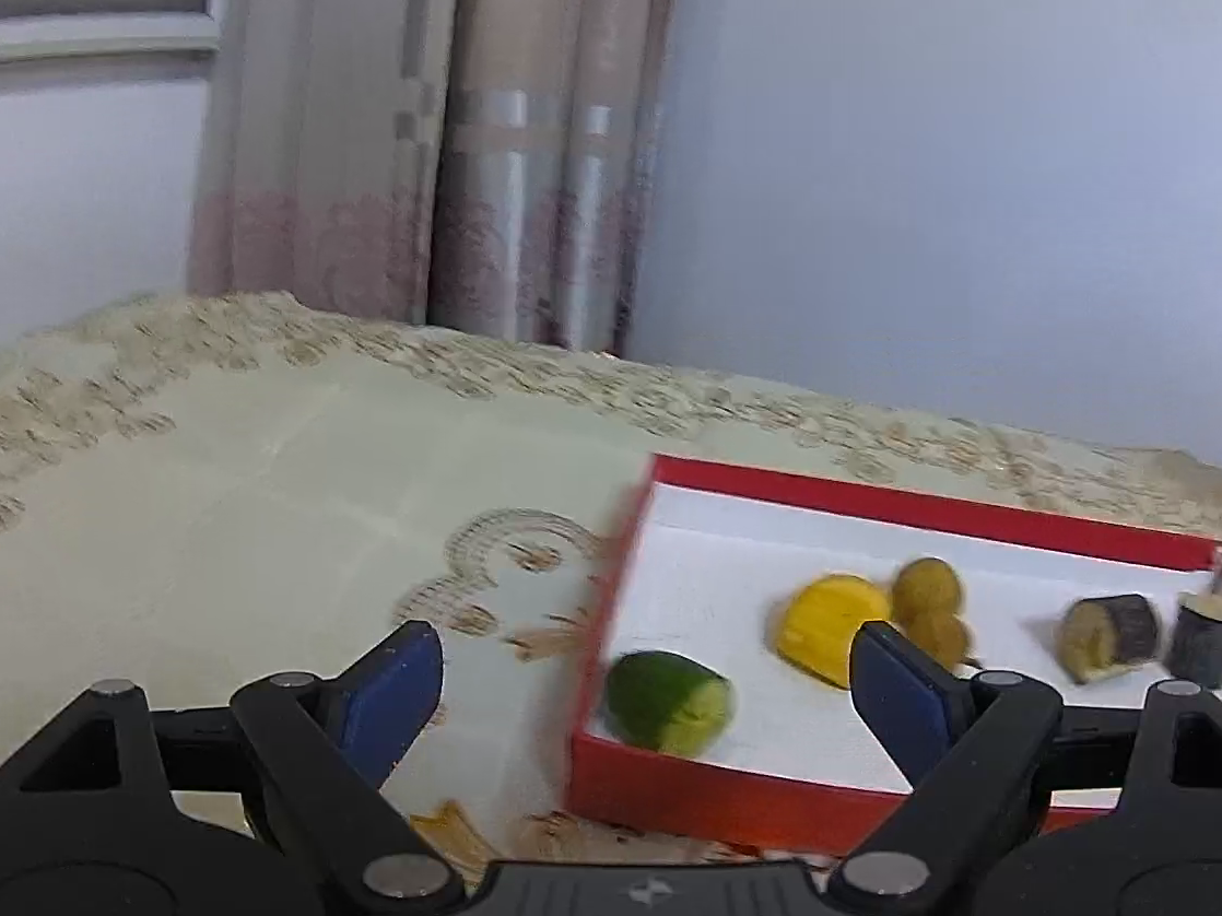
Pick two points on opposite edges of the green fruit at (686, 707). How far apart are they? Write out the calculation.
Physical span ~ 3.9 cm
Endpoints: (606, 687), (730, 718)
Span in the image = sqrt((730 - 606)**2 + (718 - 687)**2) = 128 px
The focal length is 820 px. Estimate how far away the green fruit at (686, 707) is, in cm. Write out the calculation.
Distance from the camera = focal length * physical span / span in the image = 820 * 3.9 / 128 = 25.0 cm
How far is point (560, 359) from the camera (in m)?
0.573
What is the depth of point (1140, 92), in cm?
87.6
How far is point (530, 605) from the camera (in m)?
0.314
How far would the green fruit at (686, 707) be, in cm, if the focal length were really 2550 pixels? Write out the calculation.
Distance from the camera = focal length * physical span / span in the image = 2550 * 3.9 / 128 = 77.7 cm
